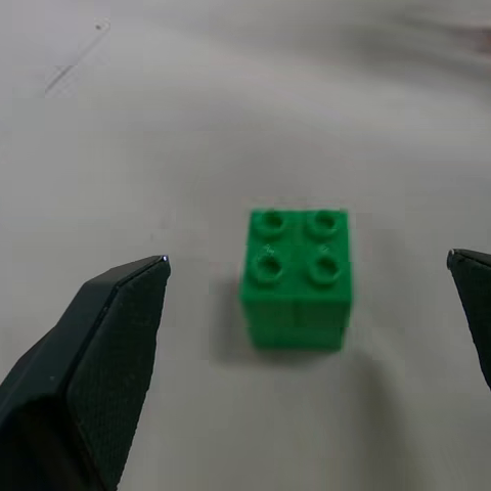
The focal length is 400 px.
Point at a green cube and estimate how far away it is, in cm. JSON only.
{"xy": [295, 277], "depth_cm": 11.8}
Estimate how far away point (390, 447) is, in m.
0.118
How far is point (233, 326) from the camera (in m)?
0.143
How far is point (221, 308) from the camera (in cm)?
14.6
